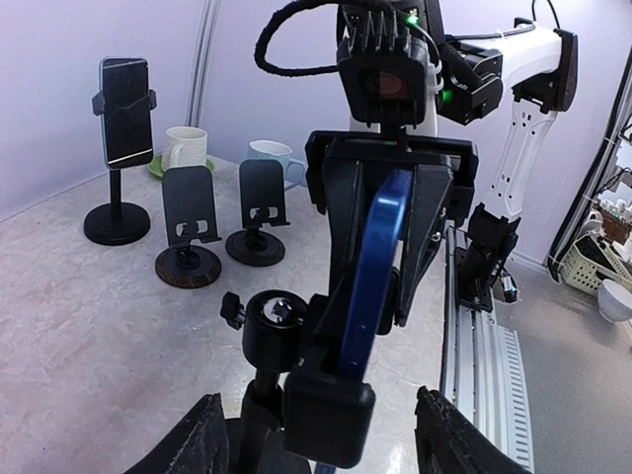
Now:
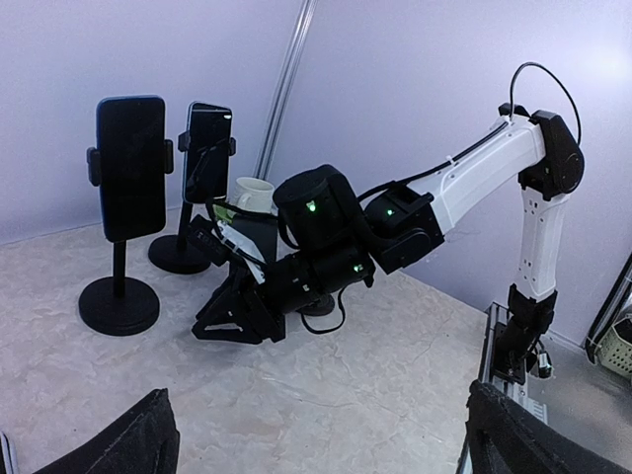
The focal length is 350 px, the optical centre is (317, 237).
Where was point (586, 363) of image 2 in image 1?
[550, 283]
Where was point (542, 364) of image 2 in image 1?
[507, 288]
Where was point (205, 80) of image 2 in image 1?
[121, 32]
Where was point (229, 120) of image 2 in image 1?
[146, 71]
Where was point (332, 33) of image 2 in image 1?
out of view
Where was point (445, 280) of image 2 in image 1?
hidden
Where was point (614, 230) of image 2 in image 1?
[570, 148]
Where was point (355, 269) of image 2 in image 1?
moved
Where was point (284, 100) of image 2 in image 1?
[209, 40]
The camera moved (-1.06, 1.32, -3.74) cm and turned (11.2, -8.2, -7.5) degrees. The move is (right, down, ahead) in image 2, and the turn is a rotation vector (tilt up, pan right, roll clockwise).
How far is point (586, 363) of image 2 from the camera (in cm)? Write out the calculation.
Match in image 1: (550, 283)
Lens distortion: too large to triangulate
Depth: about 59.4 cm
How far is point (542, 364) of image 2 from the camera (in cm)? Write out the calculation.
Match in image 1: (507, 288)
Lens distortion: too large to triangulate
Depth: about 54.8 cm
